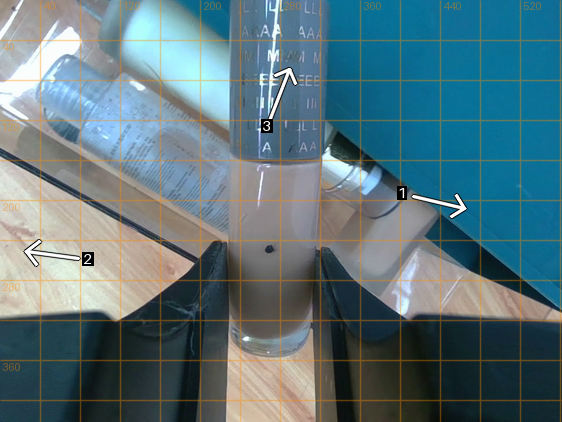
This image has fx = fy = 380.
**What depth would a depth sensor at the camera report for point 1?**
~18.1 centimeters.

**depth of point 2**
~27.1 centimeters.

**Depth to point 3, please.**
~10.7 centimeters.

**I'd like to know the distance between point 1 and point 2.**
~29.0 centimeters.

